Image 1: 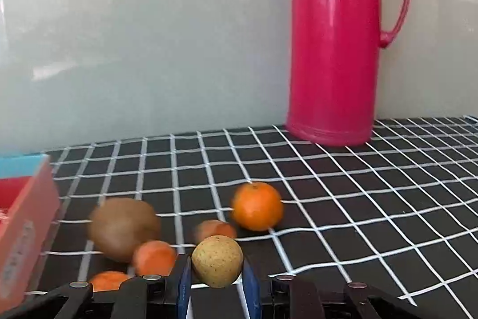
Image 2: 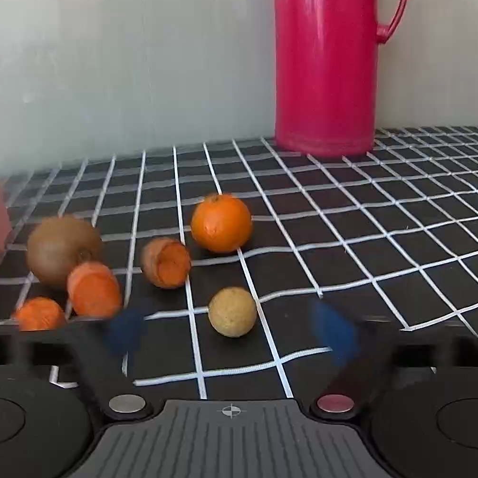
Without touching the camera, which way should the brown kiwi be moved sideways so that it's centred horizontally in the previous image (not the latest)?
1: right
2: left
1: right
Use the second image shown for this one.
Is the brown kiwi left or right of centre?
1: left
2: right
1: left
